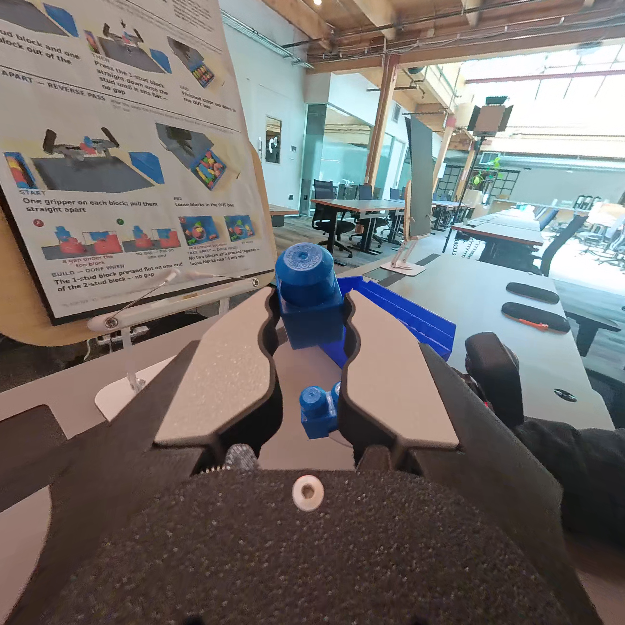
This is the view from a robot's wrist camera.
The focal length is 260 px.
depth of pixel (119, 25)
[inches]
I'd estimate 10.8 in.
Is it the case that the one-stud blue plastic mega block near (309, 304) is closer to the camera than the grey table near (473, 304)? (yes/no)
yes
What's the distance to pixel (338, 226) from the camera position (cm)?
About 372.7 cm from the camera.
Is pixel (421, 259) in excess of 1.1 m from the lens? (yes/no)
yes
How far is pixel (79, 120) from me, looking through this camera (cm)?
That's 25.3 cm.
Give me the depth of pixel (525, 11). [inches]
Approximately 133.8 in.
